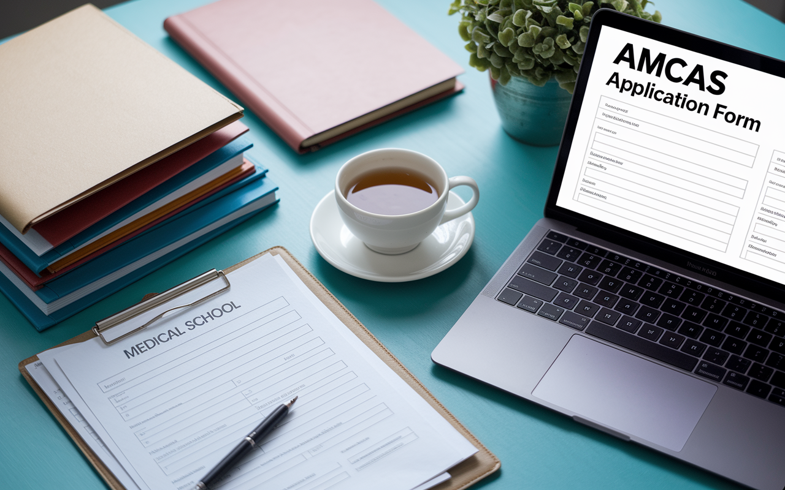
Kindly provide the distance between the white saucer @ 386,264 and the red book @ 132,187.
8.8 inches

farther from camera: the plant pot or the metal clipboard clip @ 159,302?
the plant pot

Estimate how far from the lens the spot at pixel 216,320 is.
32.2 inches

i need the depth for the white teacup
32.6 inches

How far into the scene is the keyboard key @ 641,346, counting from the camera?
31.4 inches

Find the distance between the spot at pixel 88,113 and the spot at pixel 200,255.
6.2 inches

distance from the plant pot @ 532,109 to the metal clipboard clip @ 159,302?
15.5 inches

